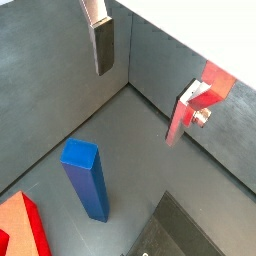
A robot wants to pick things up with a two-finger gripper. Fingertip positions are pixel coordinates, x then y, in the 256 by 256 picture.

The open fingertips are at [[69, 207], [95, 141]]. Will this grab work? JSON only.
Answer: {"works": true}

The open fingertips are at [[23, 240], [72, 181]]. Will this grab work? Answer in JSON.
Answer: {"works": false, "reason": "finger_hits_object"}

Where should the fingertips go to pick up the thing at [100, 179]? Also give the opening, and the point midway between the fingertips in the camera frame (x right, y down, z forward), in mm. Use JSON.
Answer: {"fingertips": [[72, 208], [97, 141]], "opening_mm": 64, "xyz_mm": [-43, 36, 174]}

